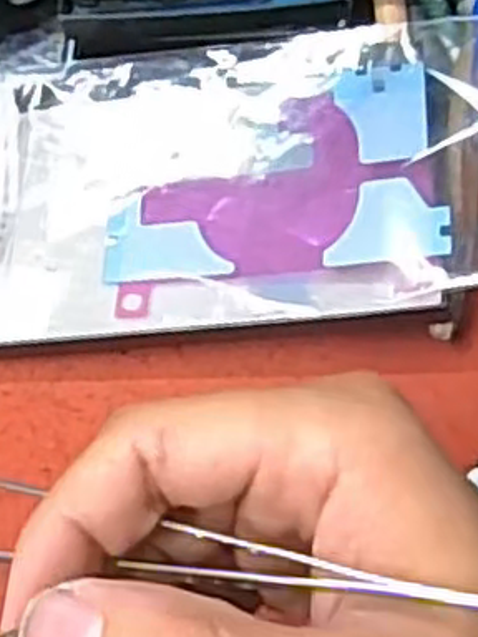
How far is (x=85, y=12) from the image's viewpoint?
1.179ft

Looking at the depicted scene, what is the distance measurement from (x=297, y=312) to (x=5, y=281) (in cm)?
10.2

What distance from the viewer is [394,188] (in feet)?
1.066

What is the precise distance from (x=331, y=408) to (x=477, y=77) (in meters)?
0.188

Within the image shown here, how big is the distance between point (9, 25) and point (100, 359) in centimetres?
13.4

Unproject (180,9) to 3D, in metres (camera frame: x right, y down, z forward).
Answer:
(-0.021, -0.108, 0.357)

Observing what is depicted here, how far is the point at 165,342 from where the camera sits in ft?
1.165

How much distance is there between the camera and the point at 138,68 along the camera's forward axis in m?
0.361

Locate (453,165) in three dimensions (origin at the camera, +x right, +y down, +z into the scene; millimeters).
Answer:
(70, -50, 335)

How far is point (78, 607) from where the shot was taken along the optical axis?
0.192 m

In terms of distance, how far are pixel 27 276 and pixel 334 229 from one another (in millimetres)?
106

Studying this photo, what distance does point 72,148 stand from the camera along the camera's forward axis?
14.36 inches

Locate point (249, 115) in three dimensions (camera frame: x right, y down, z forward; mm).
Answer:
(4, -69, 349)

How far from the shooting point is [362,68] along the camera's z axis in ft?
1.111

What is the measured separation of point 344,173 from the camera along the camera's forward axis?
1.095 ft

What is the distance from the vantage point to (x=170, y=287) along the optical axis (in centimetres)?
34.3
